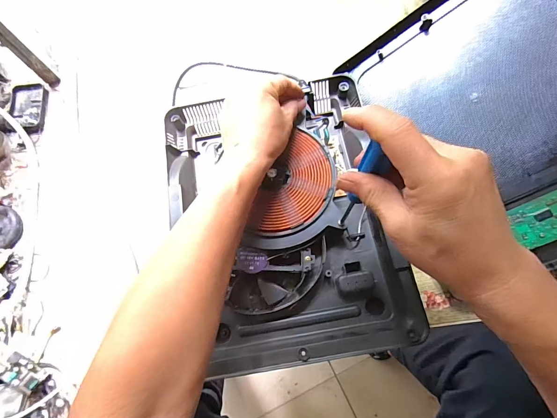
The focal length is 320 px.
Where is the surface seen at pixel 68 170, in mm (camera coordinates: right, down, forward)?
(-673, -122, 1027)

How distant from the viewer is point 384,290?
382mm

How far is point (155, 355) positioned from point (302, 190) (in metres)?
0.24

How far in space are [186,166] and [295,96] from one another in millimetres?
177

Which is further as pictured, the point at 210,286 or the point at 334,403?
the point at 334,403

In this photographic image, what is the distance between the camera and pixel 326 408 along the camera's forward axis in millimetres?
775

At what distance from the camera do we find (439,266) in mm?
218

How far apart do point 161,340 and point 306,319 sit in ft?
0.66

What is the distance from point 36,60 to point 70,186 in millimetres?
412

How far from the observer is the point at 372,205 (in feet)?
0.81

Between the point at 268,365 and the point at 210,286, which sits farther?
the point at 268,365

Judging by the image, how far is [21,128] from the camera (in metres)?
1.03

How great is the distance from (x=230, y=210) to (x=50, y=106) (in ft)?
3.63

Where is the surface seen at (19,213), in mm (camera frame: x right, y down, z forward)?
(-765, 13, 949)

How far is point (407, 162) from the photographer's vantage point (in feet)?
0.67

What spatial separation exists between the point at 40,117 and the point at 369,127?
1202 millimetres

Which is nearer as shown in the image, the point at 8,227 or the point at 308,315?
the point at 308,315

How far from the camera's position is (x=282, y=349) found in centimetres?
35.2

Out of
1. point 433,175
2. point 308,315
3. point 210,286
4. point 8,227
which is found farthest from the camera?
point 8,227

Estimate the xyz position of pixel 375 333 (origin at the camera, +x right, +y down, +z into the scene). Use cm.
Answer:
(10.6, 13.7, 35.2)

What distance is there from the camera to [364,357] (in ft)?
2.58

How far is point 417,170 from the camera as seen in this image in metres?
0.20

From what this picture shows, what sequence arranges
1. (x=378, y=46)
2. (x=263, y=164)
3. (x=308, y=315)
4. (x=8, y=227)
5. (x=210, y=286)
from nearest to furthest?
1. (x=210, y=286)
2. (x=263, y=164)
3. (x=308, y=315)
4. (x=378, y=46)
5. (x=8, y=227)
